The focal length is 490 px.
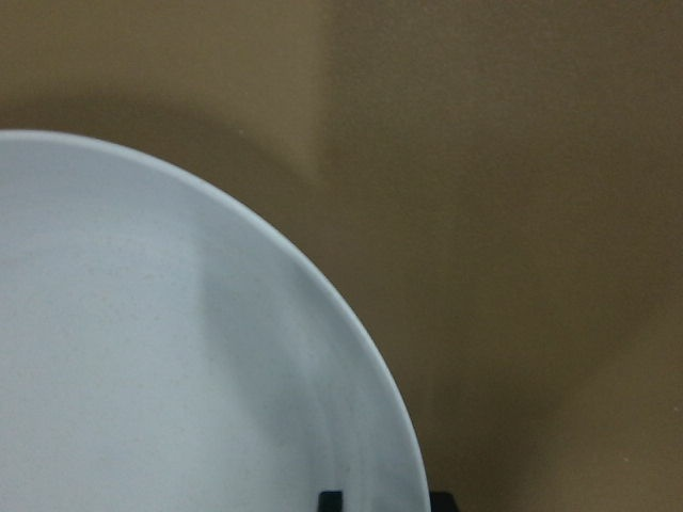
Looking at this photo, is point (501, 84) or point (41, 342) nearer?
point (501, 84)

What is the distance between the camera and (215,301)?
0.157 m

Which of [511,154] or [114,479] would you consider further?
[114,479]

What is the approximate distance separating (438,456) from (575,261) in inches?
3.01

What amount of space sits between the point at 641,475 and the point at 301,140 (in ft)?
0.492

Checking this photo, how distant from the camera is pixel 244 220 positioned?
13.1cm

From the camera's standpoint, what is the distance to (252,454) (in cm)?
16.5

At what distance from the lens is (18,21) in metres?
0.158

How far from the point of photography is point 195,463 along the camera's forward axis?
0.169m

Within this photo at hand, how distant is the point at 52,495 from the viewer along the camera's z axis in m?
0.177

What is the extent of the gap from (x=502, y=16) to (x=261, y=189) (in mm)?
86

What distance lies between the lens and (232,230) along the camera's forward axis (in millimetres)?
139

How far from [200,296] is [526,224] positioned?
0.104 metres

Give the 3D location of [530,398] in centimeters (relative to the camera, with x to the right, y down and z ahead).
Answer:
(5.9, 4.6, 15.6)

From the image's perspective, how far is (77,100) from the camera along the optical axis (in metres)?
0.160

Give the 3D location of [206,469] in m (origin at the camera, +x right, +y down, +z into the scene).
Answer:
(-0.047, 0.074, 0.169)

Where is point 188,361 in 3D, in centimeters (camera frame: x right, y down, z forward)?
(-5.1, 3.5, 16.3)

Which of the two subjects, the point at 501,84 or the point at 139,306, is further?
the point at 139,306

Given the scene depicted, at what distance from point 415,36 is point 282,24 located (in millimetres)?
40

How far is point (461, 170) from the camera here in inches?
5.80

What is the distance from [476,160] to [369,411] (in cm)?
7.9
